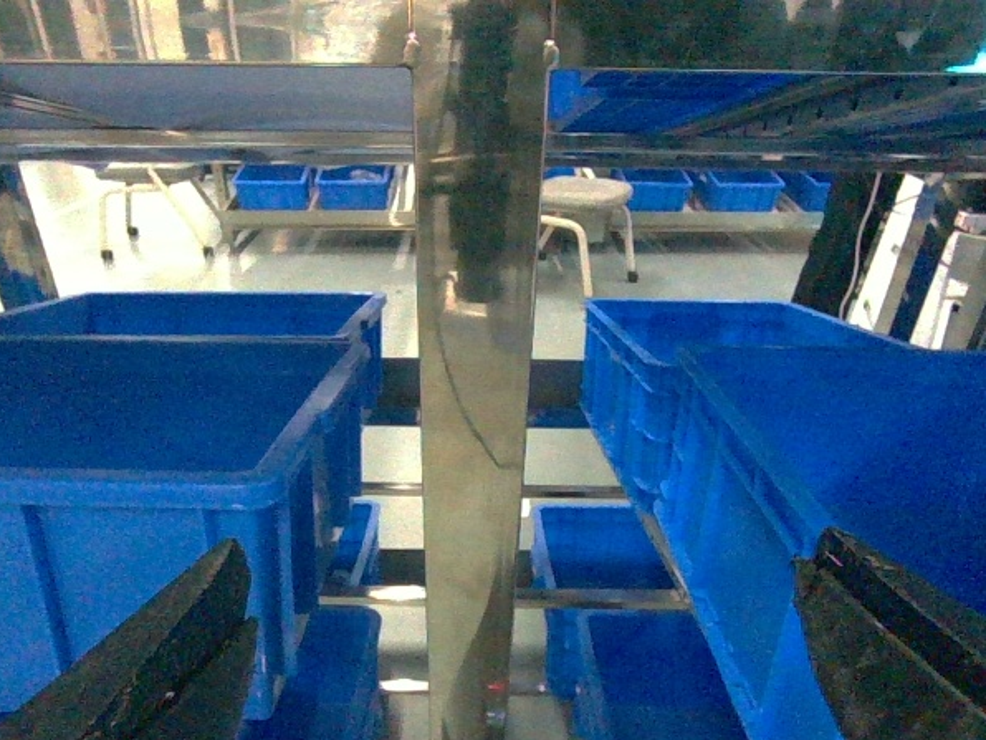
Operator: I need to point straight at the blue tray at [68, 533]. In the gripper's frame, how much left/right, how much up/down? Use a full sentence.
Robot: It's 8.9 inches left and 6.7 inches down in the gripper's frame.
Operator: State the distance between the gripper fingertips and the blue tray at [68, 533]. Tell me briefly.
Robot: My estimate: 13.8 inches.
